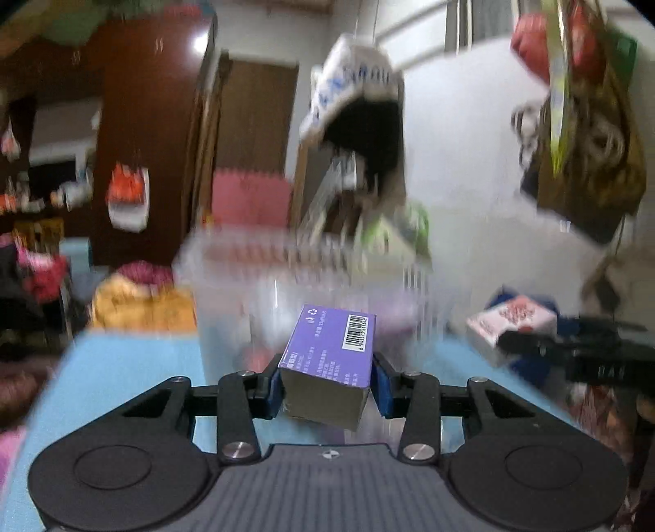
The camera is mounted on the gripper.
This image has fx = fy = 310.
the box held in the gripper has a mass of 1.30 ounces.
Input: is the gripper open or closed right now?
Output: it's closed around a small box, with the jaws held apart by it.
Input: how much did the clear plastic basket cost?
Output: i can't tell what the basket cost from a photo.
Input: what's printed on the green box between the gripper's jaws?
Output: the box between the jaws is purple and white rather than green, and it has a barcode and some small white text on it.
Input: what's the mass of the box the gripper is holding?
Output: 1.30 ounces
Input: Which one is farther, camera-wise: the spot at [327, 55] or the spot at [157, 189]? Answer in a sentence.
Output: That's the spot at [327, 55].
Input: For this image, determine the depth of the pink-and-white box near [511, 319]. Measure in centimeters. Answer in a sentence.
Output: It's roughly 21.8 cm from the lens.
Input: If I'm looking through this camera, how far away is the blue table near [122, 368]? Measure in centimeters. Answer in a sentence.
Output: The blue table near [122, 368] sits about 26.3 cm away.
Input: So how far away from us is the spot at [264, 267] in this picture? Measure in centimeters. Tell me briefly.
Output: Approximately 38.3 cm.
